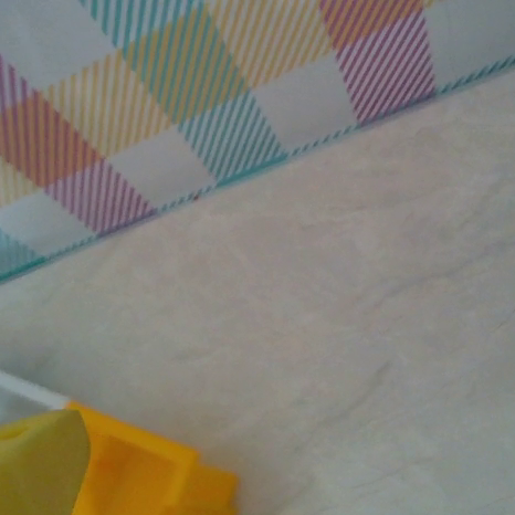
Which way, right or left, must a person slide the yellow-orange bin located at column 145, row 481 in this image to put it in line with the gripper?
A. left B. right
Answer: B. right
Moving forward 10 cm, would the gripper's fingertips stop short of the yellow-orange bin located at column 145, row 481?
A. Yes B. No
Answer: A. Yes
